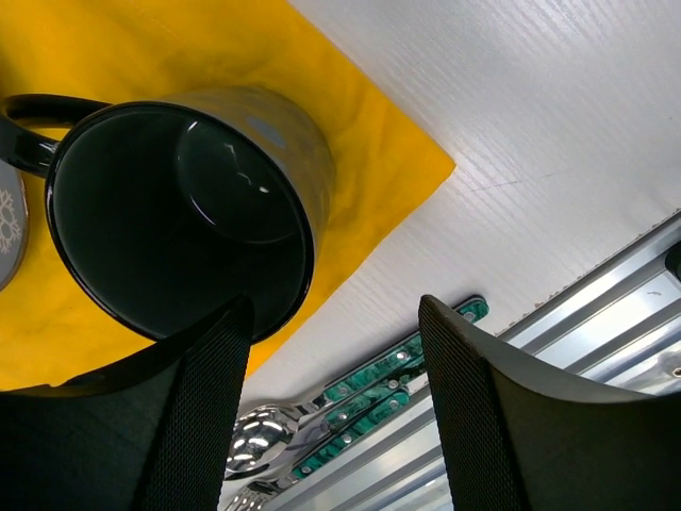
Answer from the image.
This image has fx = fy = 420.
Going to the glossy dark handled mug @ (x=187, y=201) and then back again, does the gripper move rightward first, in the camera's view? no
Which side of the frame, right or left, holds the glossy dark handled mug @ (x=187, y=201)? left
